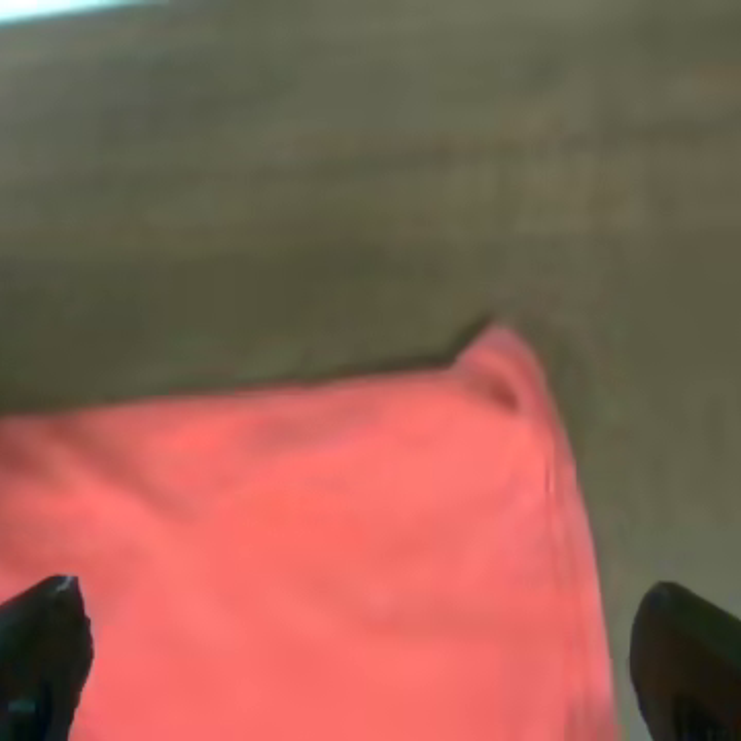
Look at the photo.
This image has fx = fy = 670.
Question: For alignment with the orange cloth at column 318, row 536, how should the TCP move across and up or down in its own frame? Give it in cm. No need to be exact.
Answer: left: 2 centimetres and down: 10 centimetres

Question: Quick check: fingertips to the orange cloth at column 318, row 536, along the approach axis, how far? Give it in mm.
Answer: 141 millimetres

